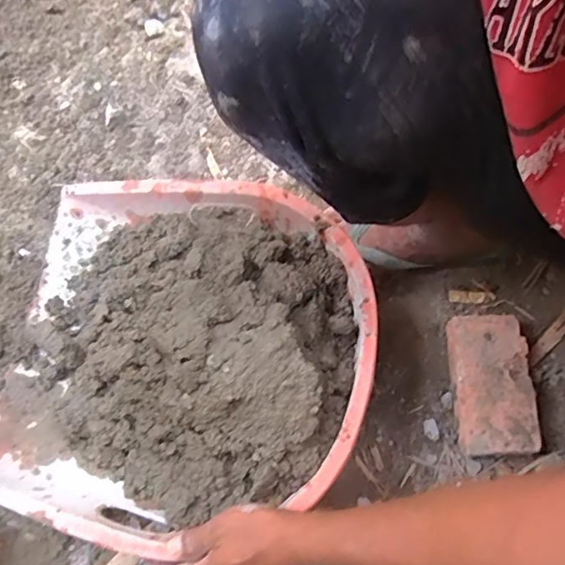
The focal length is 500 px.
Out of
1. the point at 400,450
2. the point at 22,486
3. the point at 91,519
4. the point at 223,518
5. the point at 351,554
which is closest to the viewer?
the point at 351,554

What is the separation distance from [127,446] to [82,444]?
0.06m

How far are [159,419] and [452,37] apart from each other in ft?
1.28

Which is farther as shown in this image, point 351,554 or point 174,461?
point 174,461

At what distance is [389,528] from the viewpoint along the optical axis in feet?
1.07

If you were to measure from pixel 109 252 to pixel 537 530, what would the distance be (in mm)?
548

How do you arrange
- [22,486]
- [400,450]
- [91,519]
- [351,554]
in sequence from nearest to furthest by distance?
[351,554]
[91,519]
[22,486]
[400,450]

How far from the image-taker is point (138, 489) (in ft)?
1.73

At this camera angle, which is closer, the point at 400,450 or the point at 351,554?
the point at 351,554

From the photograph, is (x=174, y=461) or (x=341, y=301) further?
(x=341, y=301)

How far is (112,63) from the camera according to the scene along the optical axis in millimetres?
759

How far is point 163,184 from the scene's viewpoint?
2.045 ft

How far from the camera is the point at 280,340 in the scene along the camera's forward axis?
446 millimetres

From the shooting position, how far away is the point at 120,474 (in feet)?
1.79

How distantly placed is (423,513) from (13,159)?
0.68 metres

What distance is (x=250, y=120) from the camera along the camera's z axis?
1.050 feet

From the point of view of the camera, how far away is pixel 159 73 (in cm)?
75.5

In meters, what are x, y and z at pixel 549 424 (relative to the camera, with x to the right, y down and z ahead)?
(0.322, 0.174, 0.599)

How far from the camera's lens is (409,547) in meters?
0.31

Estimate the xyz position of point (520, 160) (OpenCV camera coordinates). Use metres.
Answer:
(0.142, -0.070, 0.320)

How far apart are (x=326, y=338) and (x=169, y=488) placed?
0.22m

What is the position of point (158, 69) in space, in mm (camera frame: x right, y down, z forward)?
(-176, -293, 757)

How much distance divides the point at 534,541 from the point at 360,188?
236 mm
